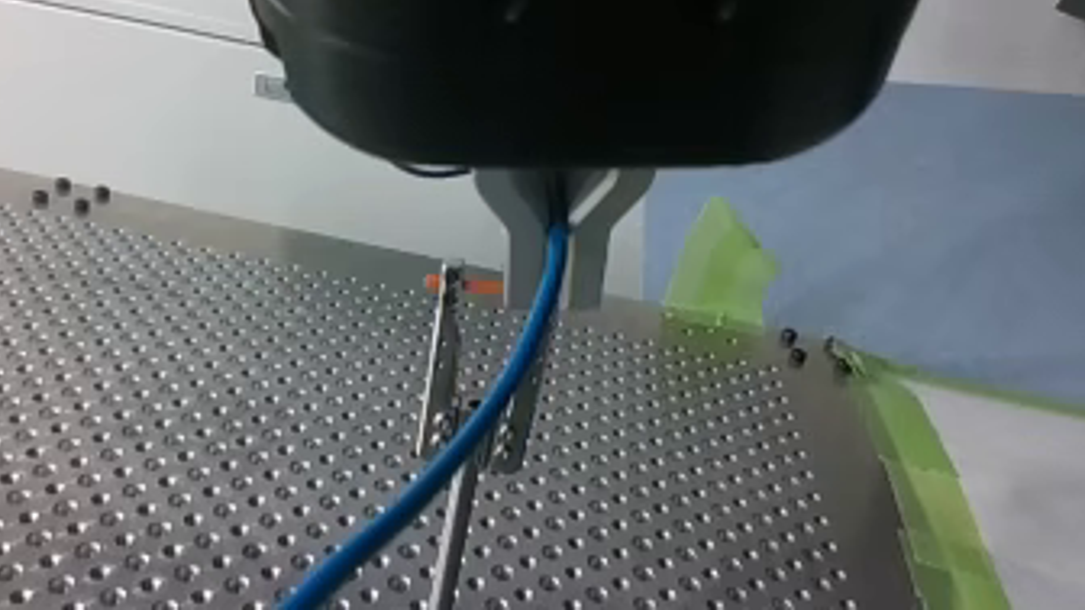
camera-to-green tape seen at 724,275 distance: 0.715 meters
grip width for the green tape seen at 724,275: 0.069 meters
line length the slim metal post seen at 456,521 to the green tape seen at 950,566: 0.291 meters
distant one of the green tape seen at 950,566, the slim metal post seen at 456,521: the green tape
